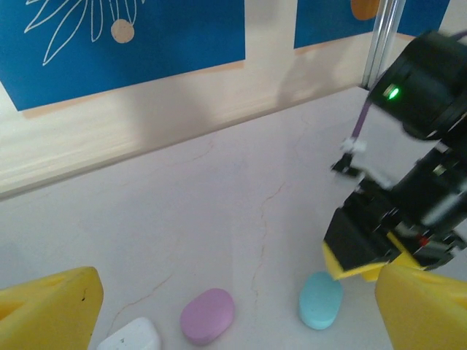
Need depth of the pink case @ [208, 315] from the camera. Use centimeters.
29.1 centimeters or so.
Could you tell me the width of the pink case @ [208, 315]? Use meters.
0.059 meters wide.
